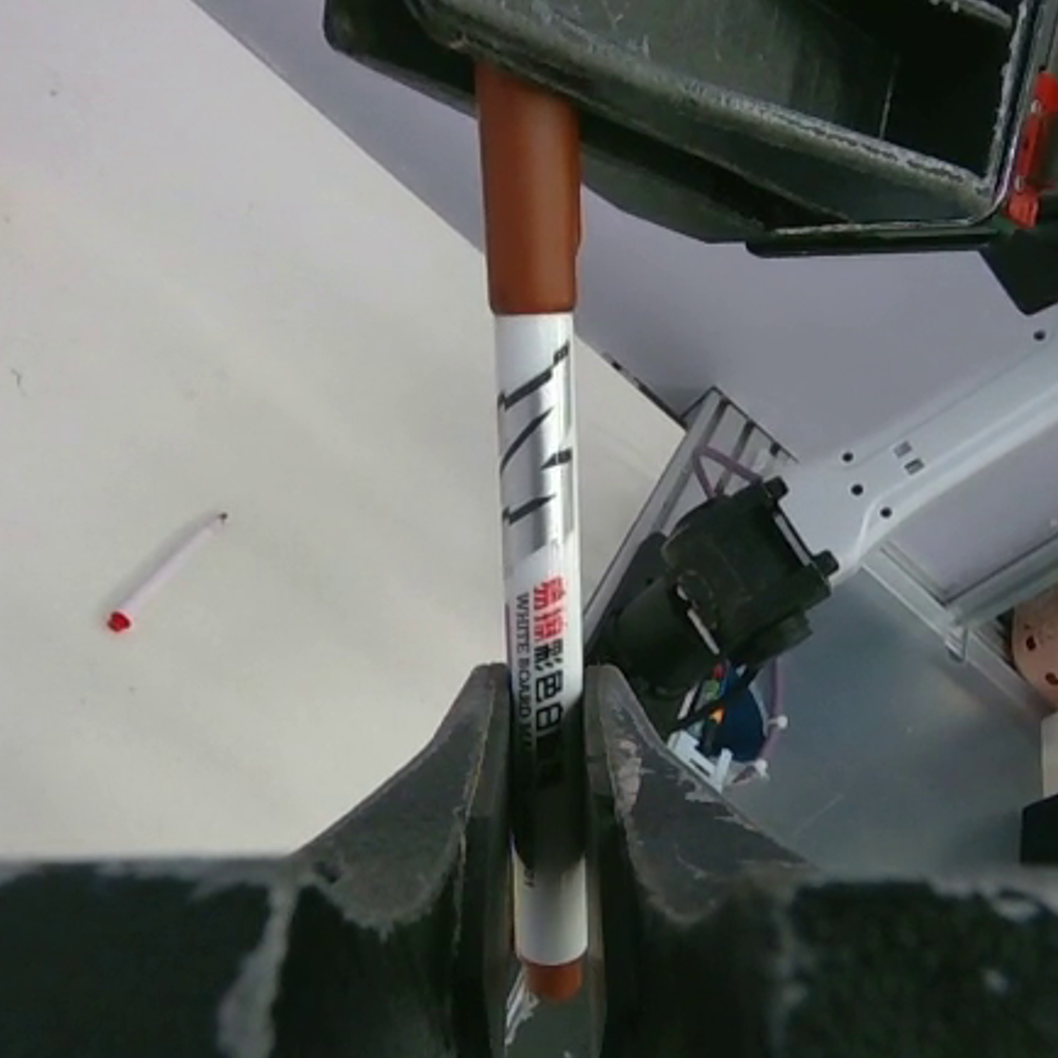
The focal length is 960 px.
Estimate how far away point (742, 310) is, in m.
0.773
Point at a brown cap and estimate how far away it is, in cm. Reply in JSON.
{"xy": [530, 140], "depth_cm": 10.5}
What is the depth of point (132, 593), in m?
0.437
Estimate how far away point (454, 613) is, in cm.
54.0
